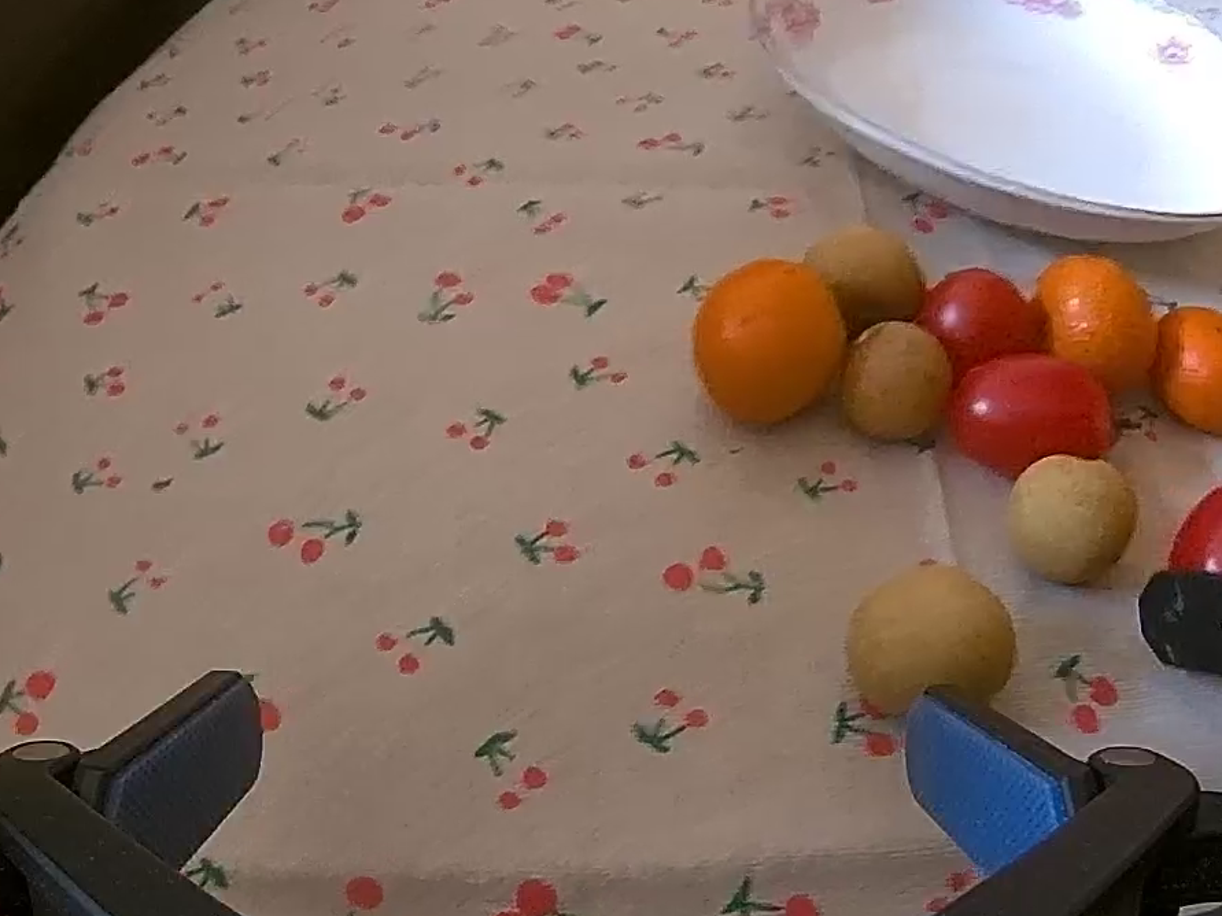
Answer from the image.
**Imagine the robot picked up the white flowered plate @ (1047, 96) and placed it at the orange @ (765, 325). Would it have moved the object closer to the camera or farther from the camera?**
Closer.

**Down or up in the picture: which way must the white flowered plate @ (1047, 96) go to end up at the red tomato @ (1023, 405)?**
Down.

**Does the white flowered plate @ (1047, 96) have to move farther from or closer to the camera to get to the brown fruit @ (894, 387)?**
Closer.

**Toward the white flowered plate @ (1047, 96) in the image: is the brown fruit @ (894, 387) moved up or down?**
Up.

